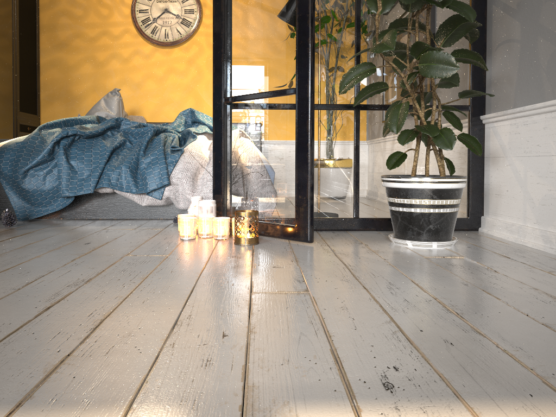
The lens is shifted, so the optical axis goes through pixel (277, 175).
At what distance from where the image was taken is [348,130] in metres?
2.47

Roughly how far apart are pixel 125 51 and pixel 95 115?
1868mm

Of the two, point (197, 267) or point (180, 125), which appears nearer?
point (197, 267)

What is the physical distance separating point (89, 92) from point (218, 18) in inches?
122

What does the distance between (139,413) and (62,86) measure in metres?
4.97

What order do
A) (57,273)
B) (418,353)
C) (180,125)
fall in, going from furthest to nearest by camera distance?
(180,125) → (57,273) → (418,353)

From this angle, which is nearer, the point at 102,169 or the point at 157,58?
the point at 102,169

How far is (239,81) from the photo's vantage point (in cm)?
233

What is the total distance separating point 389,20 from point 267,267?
153 centimetres

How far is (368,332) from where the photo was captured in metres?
0.98

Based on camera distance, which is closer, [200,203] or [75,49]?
[200,203]

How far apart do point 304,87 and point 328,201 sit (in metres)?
0.69

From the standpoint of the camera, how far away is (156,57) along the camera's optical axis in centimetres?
504

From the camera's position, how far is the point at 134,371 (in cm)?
79

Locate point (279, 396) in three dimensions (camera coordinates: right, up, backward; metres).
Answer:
(0.00, -0.32, -0.71)

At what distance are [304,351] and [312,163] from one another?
1.21 meters

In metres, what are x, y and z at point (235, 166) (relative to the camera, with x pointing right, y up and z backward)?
(-0.21, 0.05, -2.35)

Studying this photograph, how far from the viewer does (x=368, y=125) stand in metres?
2.47

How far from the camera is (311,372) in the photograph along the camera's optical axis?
0.79 m

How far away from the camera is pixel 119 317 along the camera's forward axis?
1065 mm

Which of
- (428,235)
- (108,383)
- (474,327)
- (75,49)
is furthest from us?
(75,49)

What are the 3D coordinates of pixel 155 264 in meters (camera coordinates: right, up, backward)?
(-0.42, -0.30, -1.64)

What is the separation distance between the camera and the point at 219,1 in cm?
240
